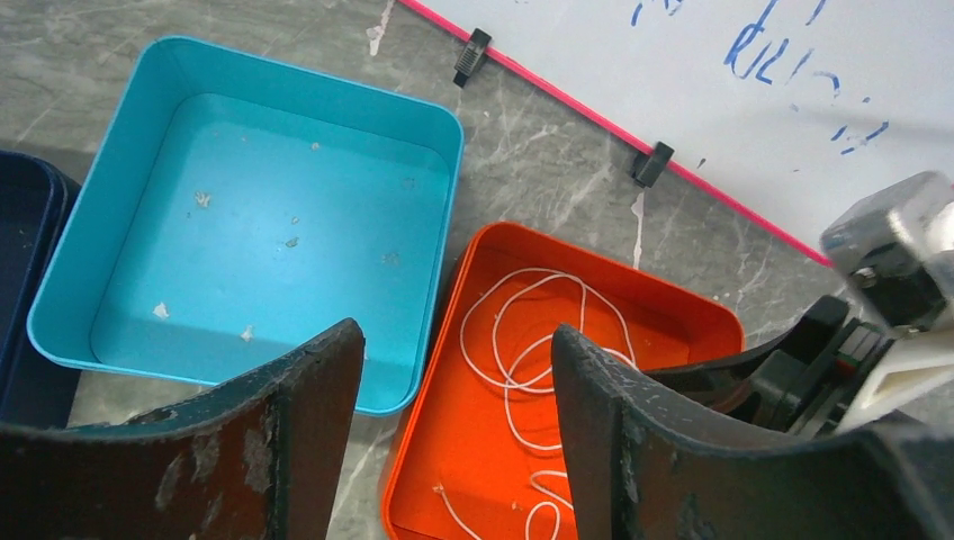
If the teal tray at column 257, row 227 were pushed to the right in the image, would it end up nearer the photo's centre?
Yes.
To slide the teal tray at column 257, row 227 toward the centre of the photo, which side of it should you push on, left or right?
Left.
